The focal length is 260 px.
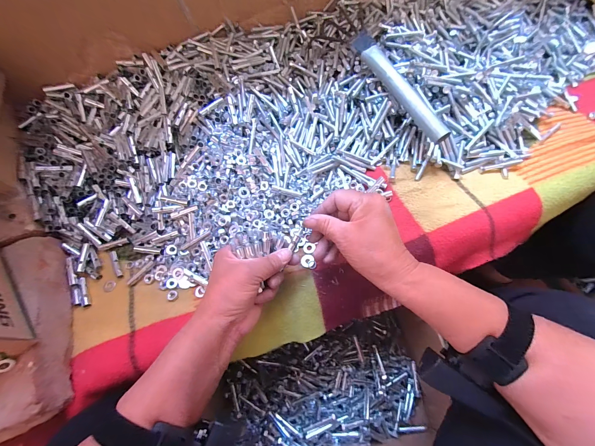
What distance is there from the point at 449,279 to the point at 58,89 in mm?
638

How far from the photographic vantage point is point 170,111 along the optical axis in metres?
0.438

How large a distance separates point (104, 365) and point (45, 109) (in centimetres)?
41.5

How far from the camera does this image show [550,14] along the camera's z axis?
20.15 inches

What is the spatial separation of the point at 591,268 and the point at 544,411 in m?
0.377

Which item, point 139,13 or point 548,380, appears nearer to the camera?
point 548,380

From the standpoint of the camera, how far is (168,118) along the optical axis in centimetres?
43.9

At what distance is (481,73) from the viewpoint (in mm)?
398

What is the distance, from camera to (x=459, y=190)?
1.274 feet

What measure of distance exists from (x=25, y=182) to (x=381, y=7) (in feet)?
2.173

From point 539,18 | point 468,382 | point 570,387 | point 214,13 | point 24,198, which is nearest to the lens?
point 570,387

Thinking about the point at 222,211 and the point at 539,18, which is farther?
the point at 539,18

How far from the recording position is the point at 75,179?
39.9 cm

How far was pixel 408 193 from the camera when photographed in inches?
15.37

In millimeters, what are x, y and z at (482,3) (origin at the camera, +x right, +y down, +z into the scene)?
(338, -402, 477)

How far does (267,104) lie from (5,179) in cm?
39.0

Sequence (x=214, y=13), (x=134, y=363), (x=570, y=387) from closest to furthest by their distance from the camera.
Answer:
(x=570, y=387)
(x=134, y=363)
(x=214, y=13)

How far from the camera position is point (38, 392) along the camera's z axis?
27.7 centimetres

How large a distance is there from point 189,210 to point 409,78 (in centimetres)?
40.0

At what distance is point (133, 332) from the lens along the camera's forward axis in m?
0.337

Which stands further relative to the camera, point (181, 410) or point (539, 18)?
point (539, 18)

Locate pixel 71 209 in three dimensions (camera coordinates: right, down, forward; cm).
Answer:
(-35.1, -2.2, 40.5)

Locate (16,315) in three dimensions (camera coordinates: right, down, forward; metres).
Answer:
(-0.312, 0.103, 0.290)
